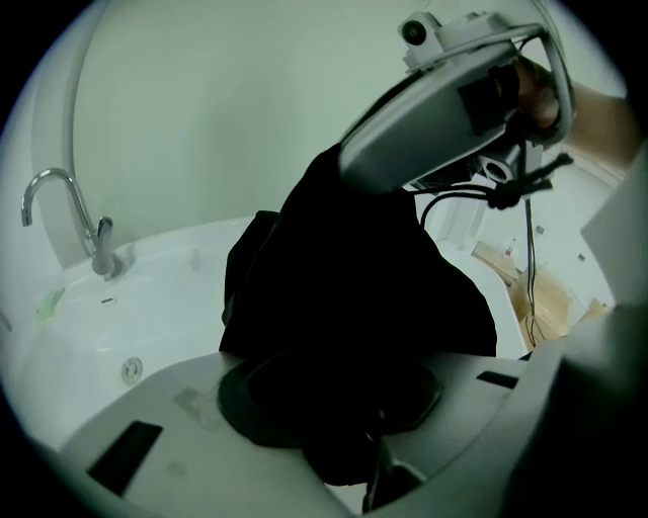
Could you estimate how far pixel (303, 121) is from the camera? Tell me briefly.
Along the camera's viewing axis, pixel (303, 121) is 38.6 cm out.
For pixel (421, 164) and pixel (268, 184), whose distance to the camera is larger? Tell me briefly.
Between pixel (421, 164) and pixel (268, 184), the object deeper in the scene is pixel (268, 184).
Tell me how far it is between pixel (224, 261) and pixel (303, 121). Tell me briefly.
A straight line from pixel (224, 261) to pixel (303, 121) would be 47.2 cm long.
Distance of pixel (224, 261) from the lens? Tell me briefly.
The depth of pixel (224, 261) is 29.0 cm.
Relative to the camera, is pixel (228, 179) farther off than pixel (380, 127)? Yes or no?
Yes.
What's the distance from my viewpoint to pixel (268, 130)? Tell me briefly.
Measured from the camera, pixel (268, 130) is 35.6 cm away.
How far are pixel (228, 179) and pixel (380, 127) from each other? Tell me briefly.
The straight-line distance between pixel (228, 179) and pixel (380, 127) is 48.3 cm.
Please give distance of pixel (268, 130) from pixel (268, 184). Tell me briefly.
Between pixel (268, 130) and pixel (268, 184), the distance is 16.8 cm.
